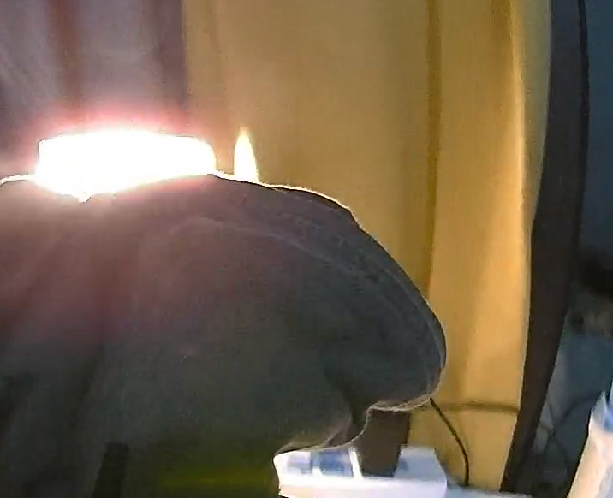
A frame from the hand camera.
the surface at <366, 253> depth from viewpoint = 0.108m.
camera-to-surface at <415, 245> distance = 0.497m.
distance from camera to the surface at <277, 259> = 0.102m.
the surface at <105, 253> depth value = 0.109m.
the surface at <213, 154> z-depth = 0.464m.
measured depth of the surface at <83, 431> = 0.101m.
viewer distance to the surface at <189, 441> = 0.093m.
